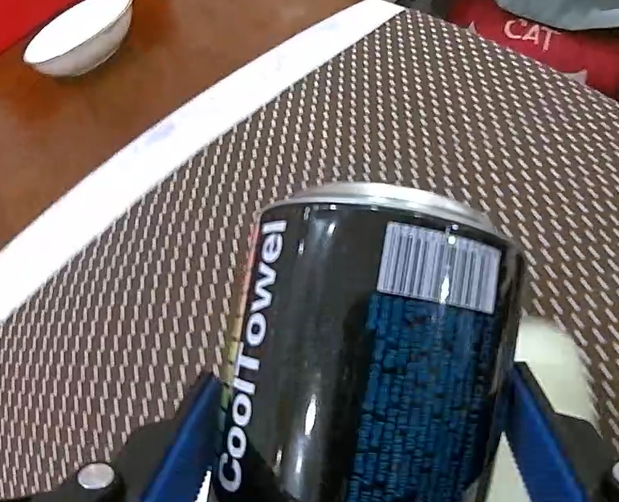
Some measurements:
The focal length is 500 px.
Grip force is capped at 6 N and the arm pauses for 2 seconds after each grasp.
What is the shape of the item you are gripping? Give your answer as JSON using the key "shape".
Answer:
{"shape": "cylinder"}
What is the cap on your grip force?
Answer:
6 N
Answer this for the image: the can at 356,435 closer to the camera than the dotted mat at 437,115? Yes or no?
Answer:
Yes.
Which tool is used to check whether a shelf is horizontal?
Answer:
A spirit level
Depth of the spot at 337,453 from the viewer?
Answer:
8.2 cm.
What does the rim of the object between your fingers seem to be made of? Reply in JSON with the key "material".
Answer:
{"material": "metal"}
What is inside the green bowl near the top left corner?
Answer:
The bowl is white, not green, and looks empty.
